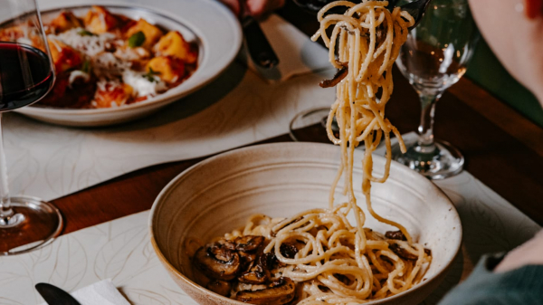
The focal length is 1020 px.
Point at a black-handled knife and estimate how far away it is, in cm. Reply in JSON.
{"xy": [253, 28], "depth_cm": 106.2}
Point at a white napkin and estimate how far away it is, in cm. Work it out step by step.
Pixel: (290, 52)
Edges: (245, 48), (334, 70)
Span in pixels = √((334 − 245)² + (70 − 48)²) = 92 px
Real span ≈ 9.5 cm
Depth = focal length × real span / span in pixels = 1020 × 9.5 / 92 = 105.3 cm
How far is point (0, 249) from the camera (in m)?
0.784
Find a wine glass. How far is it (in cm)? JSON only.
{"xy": [434, 66], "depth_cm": 85.7}
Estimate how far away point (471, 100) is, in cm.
98.5
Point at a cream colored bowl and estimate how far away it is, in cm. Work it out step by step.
Pixel: (290, 195)
Edges: (152, 214), (459, 243)
Span in pixels = √((459 − 152)² + (243 − 214)²) = 308 px
Real span ≈ 23.3 cm
Depth = focal length × real span / span in pixels = 1020 × 23.3 / 308 = 77.2 cm
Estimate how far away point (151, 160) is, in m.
0.887
